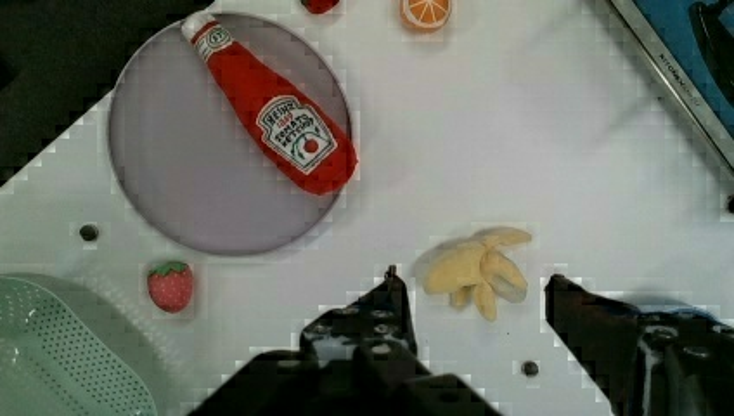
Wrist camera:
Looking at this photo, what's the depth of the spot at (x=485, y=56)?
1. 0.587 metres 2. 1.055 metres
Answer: 1.
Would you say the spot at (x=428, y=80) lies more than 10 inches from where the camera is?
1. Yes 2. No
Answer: 1.
